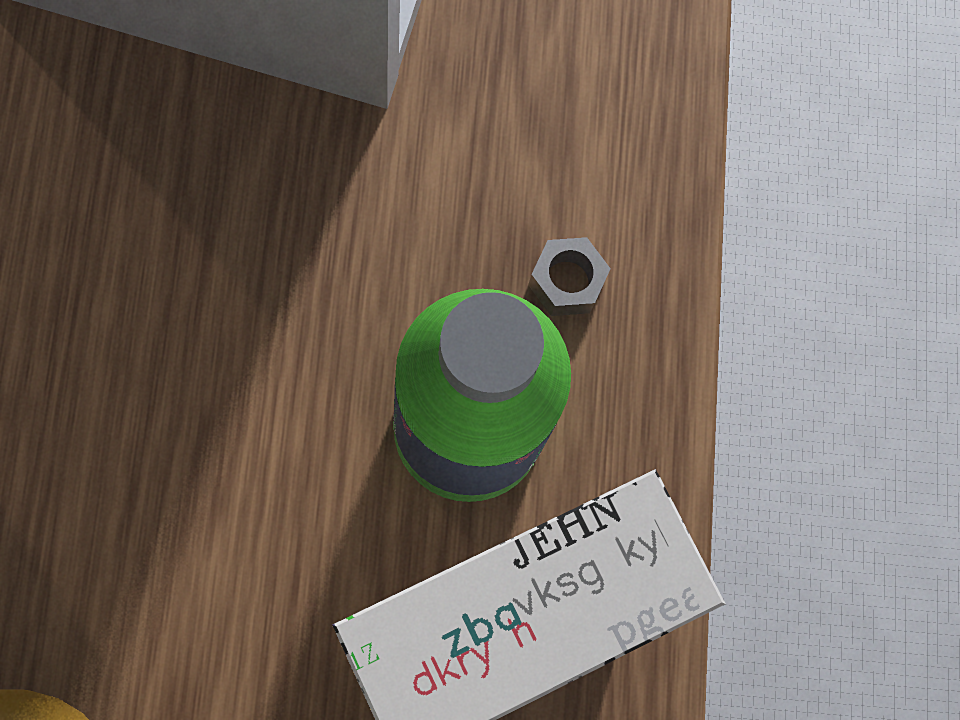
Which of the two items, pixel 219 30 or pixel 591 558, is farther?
pixel 219 30

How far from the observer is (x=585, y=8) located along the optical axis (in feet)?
1.895

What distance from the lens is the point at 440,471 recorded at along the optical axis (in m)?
0.480

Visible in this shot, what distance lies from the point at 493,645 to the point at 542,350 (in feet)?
0.329

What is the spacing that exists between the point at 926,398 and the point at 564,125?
975mm

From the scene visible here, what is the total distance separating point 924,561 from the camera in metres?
1.397

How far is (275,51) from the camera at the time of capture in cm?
54.0

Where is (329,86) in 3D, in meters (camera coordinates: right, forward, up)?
(-0.058, 0.556, 0.105)

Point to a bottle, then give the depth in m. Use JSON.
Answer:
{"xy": [478, 393], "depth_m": 0.416}

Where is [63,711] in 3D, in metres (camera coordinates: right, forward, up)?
(-0.131, 0.456, -0.111)

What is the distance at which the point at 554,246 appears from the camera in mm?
537

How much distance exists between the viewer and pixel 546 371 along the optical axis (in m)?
0.437

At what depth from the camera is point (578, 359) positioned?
0.541 m

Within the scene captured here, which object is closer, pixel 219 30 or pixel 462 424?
pixel 462 424

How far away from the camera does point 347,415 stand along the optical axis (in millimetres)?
530

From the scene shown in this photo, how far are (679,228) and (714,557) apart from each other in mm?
875

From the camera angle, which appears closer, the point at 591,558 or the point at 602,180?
the point at 591,558

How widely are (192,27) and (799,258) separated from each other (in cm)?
102.3
